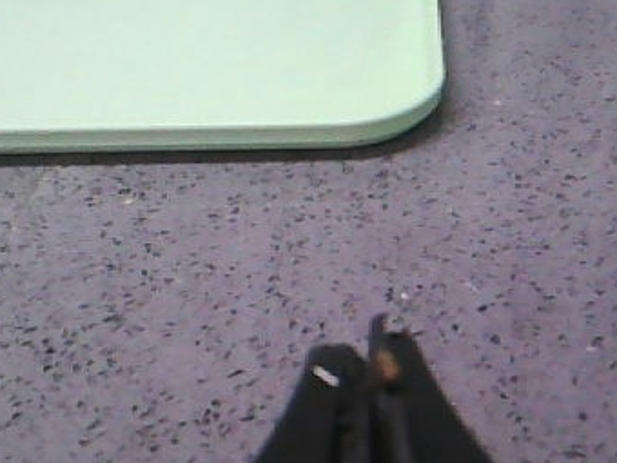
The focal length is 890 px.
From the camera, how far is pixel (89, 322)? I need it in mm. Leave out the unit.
228
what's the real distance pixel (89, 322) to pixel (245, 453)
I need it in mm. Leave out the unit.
60
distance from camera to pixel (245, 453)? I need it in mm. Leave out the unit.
191
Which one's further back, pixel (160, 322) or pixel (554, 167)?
pixel (554, 167)
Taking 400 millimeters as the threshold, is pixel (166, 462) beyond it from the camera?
Nope.
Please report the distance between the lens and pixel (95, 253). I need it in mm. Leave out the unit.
252
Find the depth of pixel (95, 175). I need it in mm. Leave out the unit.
285
